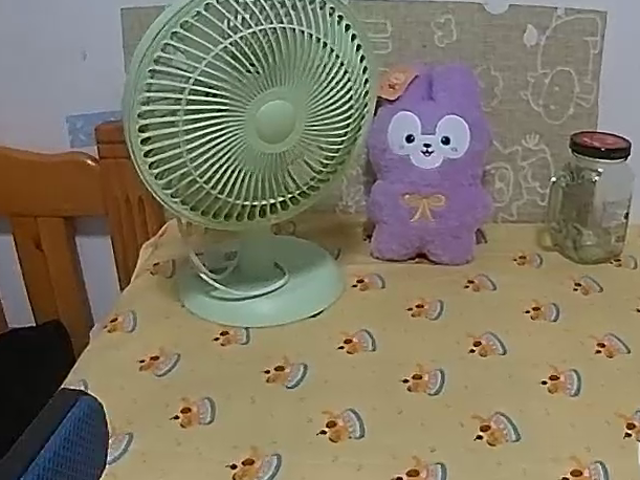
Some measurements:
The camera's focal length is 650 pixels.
If the picture were rotated 90 degrees to the right, would the purple plush sit below or above the green desk fan? Answer: below
As the camera sees it, on which side, left or right, is the purple plush free to be touched without a sideways swipe also catching the green desk fan? Answer: right
